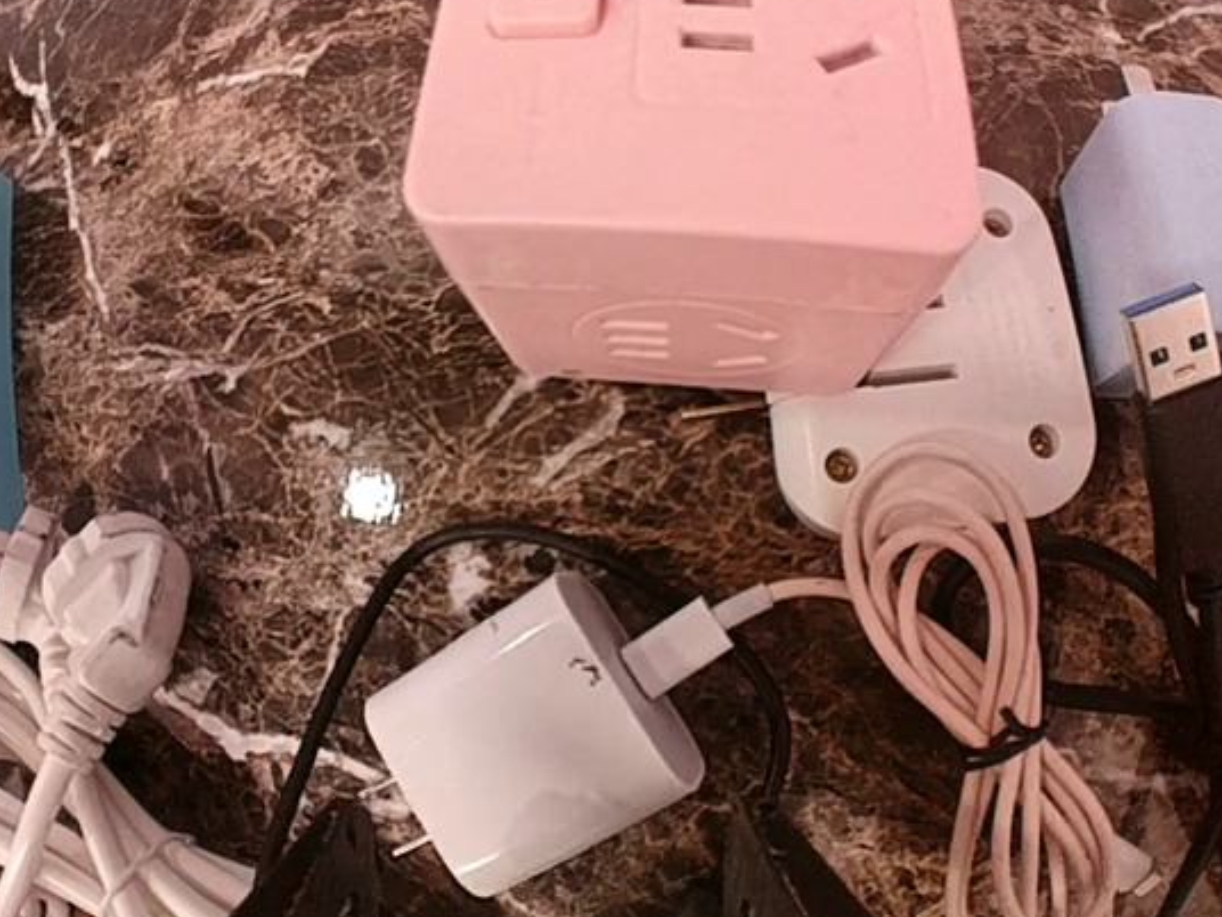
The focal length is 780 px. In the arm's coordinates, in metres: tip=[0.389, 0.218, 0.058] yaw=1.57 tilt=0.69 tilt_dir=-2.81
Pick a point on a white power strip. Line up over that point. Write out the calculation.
White power strip: at (986, 377)
Where the gripper would land: (587, 804)
Error right in the image ≈ 0.067 m
Error up in the image ≈ 0.066 m
Image right, in the arm's axes = (cos(yaw), sin(yaw)) = (cos(1.57), sin(1.57)) = (0.001, 1.000)
Image up, in the arm's axes = (-sin(yaw), cos(yaw)) = (-1.000, 0.001)
Move = error right * image right + error up * image up = 0.067 * (0.001, 1.000) + 0.066 * (-1.000, 0.001) = (-0.066, 0.067) m
Target = tip + move = (0.389, 0.218) + (-0.066, 0.067) = (0.323, 0.285) m
Length of the move = sqrt((-0.066)^2 + 0.067^2) = 0.094 m
Already lined up (within 0.02 m)? 0.094 >= 0.02, so no
